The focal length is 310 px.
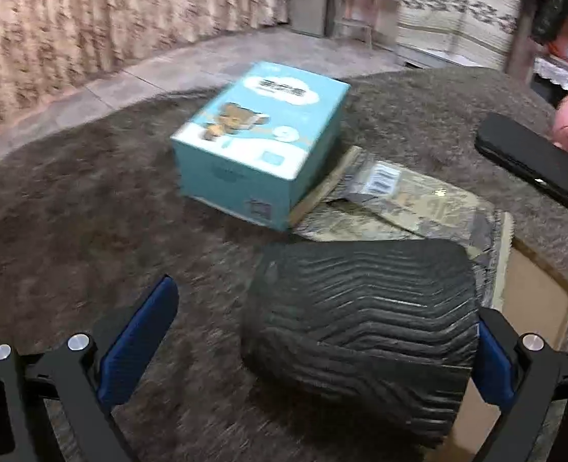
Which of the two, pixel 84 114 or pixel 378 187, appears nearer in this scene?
pixel 378 187

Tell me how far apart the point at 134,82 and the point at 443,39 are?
190.5 cm

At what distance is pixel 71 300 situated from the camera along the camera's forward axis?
0.453 feet

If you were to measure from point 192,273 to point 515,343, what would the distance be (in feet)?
0.478

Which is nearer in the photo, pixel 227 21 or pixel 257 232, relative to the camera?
pixel 257 232

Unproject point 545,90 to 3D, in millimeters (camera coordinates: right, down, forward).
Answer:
(1603, -805, 1288)

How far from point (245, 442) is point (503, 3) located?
6.795 ft

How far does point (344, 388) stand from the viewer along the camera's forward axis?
3.14 inches

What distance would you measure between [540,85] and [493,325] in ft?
6.989

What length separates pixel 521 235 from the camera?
0.179 metres

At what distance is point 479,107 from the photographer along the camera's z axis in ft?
0.912

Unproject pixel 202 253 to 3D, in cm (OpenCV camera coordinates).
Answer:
(-4.5, 1.3, 16.9)

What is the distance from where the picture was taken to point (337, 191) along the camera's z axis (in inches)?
7.35

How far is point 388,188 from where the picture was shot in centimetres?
18.9

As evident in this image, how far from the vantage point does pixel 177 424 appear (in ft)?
0.355

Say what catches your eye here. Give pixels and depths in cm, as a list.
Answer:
- brown carpet (74, 220): 17.0 cm
- flat cardboard sheet (540, 296): 14.4 cm
- black ribbed bin (361, 322): 8.2 cm
- teal box (258, 140): 15.8 cm

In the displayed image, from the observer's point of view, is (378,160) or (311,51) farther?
(311,51)

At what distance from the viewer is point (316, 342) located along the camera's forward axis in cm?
8.3
